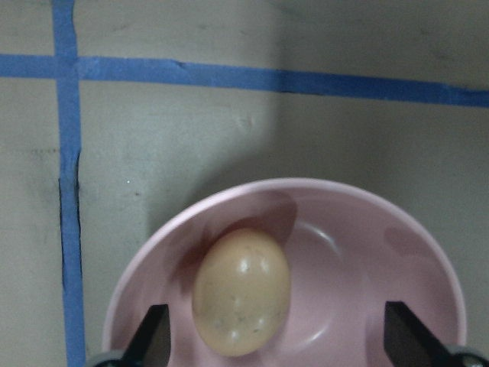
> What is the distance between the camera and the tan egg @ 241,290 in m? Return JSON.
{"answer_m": 0.145}
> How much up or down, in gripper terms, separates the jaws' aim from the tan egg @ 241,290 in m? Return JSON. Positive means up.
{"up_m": 0.016}
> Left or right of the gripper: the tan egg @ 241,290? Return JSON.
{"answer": "left"}
